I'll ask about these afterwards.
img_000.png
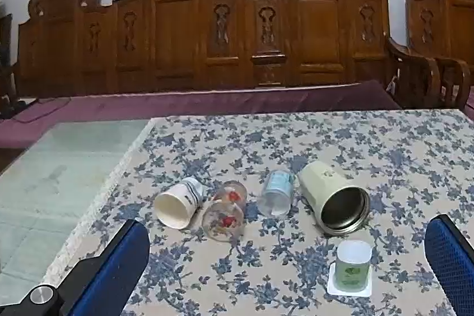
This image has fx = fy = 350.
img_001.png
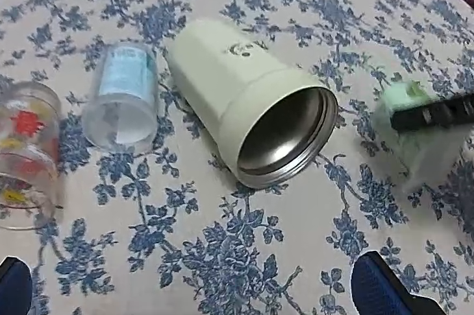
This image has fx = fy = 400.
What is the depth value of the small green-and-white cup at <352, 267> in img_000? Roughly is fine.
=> ~0.42 metres
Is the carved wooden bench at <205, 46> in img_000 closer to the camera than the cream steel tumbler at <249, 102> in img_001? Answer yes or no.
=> no
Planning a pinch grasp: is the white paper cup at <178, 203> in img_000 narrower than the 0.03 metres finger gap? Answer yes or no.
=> no
